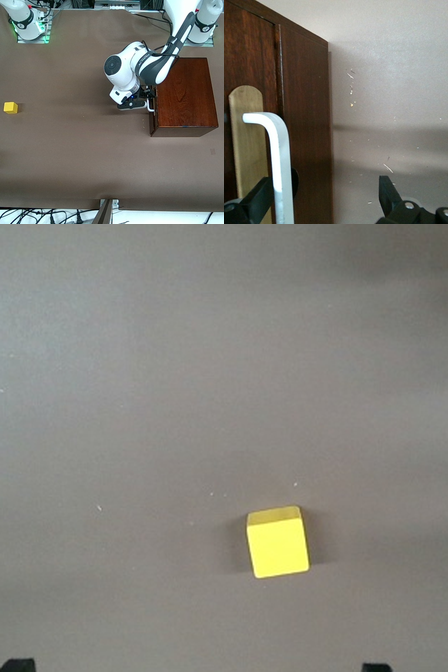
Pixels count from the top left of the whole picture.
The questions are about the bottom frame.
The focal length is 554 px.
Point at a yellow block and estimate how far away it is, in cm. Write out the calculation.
Location: (277, 544)
Endpoints: (271, 508), (282, 576)
Size in pixels = sqrt((282 - 271)^2 + (576 - 508)^2) = 69 px
Real size: about 6.2 cm
Distance = focal length * real size / size in pixels = 554 * 6.2 / 69 = 49.8 cm
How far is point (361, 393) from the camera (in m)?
0.50
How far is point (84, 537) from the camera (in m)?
0.54
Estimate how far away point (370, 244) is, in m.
0.48
